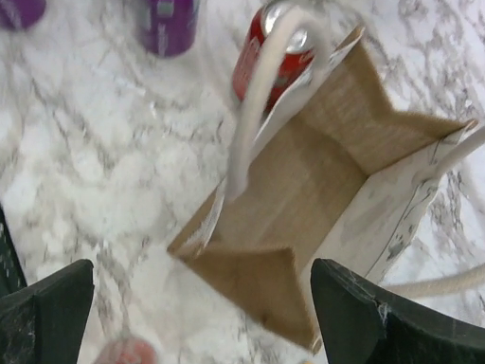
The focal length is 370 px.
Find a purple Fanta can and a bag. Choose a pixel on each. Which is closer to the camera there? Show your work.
Purple Fanta can: at (166, 12), depth ≈ 33.2 cm
Bag: at (347, 173), depth ≈ 42.3 cm
Compare the depths: 33.2 < 42.3
Closer: purple Fanta can
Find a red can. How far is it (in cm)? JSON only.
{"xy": [130, 356], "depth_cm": 29.1}
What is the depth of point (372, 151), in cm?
36.3
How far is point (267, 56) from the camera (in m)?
0.159
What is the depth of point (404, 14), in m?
0.471
